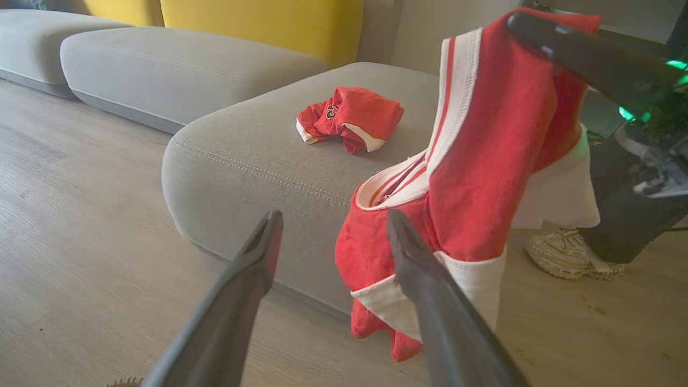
How much deeper does pixel 156,18 sit in the image than pixel 490,36, in centimetres? -> 133
What distance separates pixel 346,375 from the camera, in centimetres? -> 50
What distance is pixel 456,175 from the camera at, in centimetres? -> 18
Pixel 403,26 or pixel 92,226, which one's closer? -> pixel 92,226
Quick one: depth of pixel 558,248, in centimetres? -> 78
Can you estimate how far pixel 490,36 is from pixel 92,226, in centimetres? -> 96
